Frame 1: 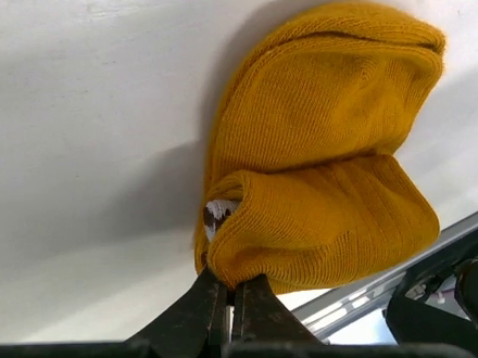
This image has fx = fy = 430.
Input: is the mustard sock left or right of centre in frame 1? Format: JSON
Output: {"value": "right"}
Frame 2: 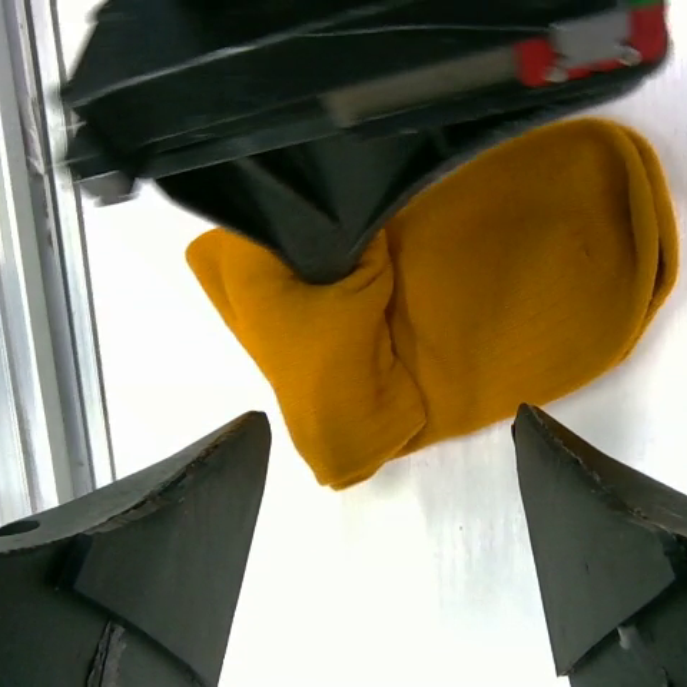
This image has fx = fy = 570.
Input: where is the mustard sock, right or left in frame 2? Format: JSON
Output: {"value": "right"}
